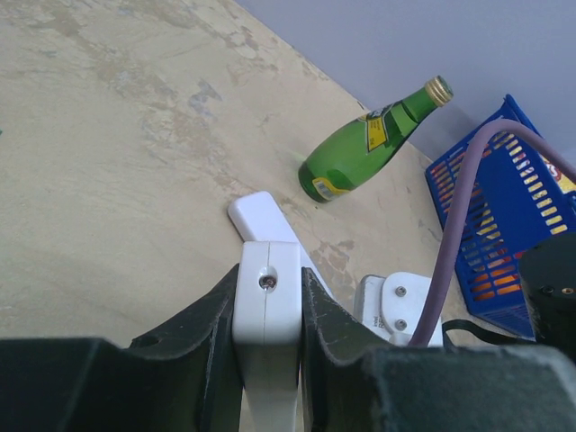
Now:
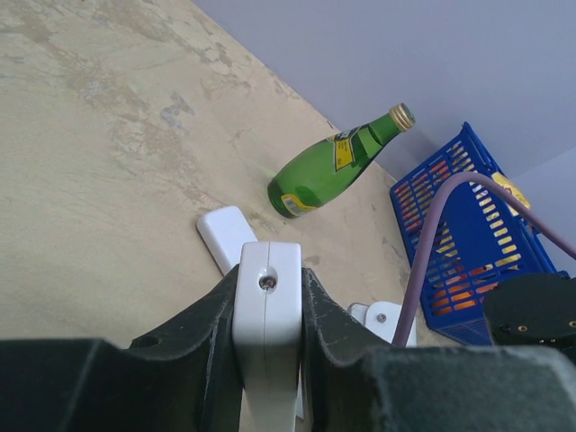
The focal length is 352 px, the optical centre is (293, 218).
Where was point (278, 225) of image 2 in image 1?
[310, 210]
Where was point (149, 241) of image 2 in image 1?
[182, 228]
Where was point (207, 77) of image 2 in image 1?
[234, 62]
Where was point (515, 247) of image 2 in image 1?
[565, 227]
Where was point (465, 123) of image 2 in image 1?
[508, 96]
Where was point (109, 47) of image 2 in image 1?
[136, 36]
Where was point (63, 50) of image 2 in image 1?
[92, 43]
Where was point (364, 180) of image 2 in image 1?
[398, 162]
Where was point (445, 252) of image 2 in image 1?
[487, 234]
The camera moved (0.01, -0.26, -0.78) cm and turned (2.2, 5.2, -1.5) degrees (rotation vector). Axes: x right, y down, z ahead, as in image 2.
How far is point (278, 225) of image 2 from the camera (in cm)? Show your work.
Same point in image 1: (310, 210)
Lens distortion: small
Without the rotation = (310, 210) rotated by (-2.2, -5.2, 1.5) degrees = (278, 224)
Parallax in y = 224 - 225 = -1 px, too small to triangulate
Depth ≈ 42.6 cm
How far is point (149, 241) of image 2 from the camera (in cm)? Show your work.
Same point in image 1: (182, 228)
Lens distortion: small
Without the rotation = (182, 228) rotated by (-2.2, -5.2, 1.5) degrees = (145, 239)
Parallax in x = 145 - 149 = -4 px, too small to triangulate
Depth ≈ 28.5 cm
